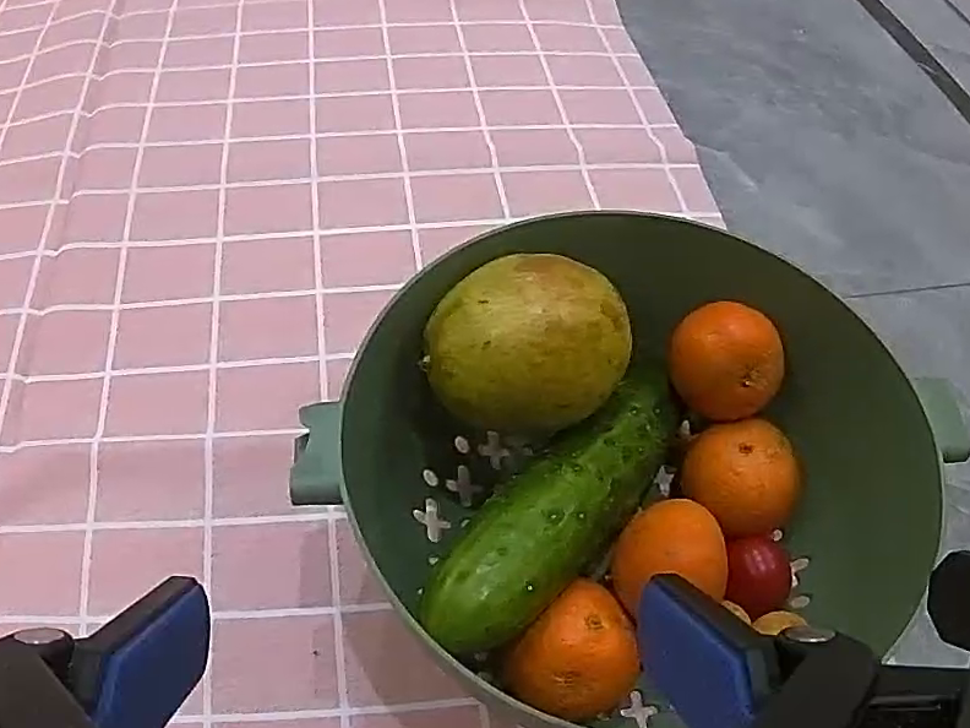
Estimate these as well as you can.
Q: From which side should air be blown at the green colander bowl at (894,391) to move it toward the photo's middle, left or right?
A: right
Q: From the camera's view, which side of the cucumber should I push, left or right, to slide it toward the small red fruit at (758,570)?
A: left
Q: If the items were listed from top to bottom as they appear in the image, would the big yellow-green fruit at (527,341) come before the cucumber?
A: yes
Q: Pulling a string tight with the big yellow-green fruit at (527,341) as the anchor and the small red fruit at (758,570) as the far end, which way does it stretch in the image, left or right?
A: right
Q: Compared with the spot now at the image centre, does the green colander bowl at (894,391) slip out of the picture later or earlier when the camera turns left?
A: earlier
